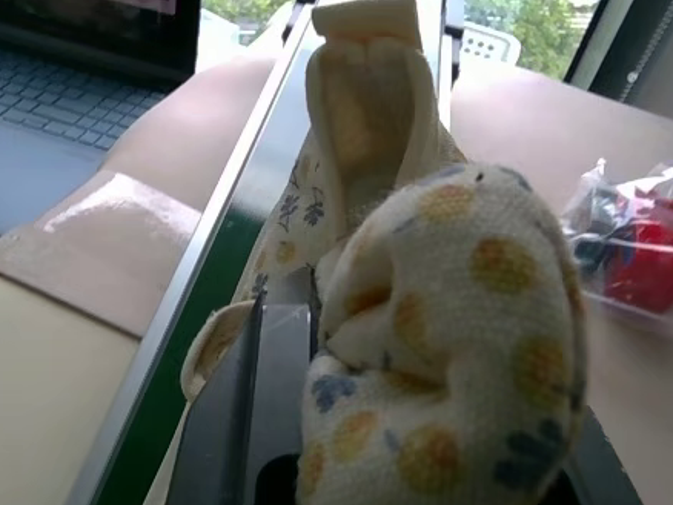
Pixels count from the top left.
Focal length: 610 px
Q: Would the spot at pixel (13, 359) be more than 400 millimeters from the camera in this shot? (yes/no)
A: no
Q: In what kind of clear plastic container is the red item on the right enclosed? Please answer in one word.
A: Bag
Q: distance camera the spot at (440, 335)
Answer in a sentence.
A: The camera is 61 millimeters from the spot at (440, 335).
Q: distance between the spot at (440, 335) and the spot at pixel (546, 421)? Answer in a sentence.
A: The distance is about 13 millimeters.
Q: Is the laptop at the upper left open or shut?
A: The laptop is open.
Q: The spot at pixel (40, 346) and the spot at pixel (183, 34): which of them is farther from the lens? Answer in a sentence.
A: The spot at pixel (183, 34) lies farther out.
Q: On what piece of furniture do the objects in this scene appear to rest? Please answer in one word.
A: Table
